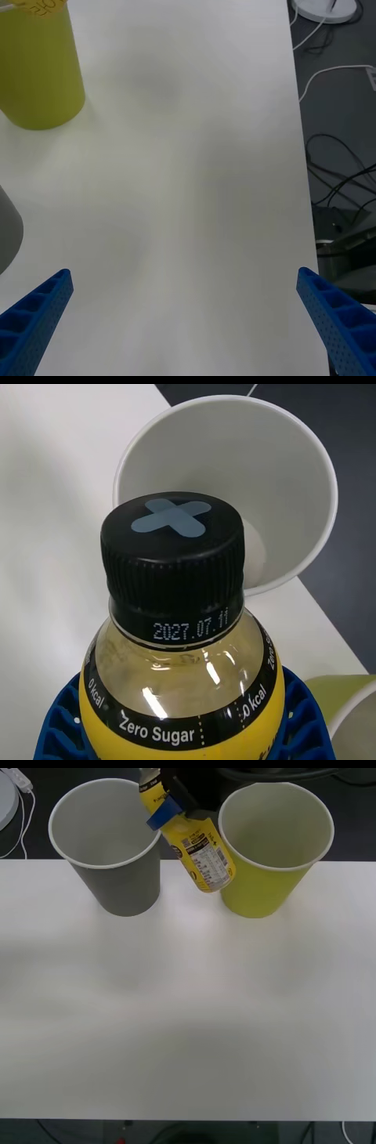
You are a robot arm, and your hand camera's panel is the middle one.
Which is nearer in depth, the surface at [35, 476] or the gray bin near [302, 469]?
the gray bin near [302, 469]

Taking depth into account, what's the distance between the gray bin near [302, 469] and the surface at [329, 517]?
0.081 metres

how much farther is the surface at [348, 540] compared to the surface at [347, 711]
1.003 metres

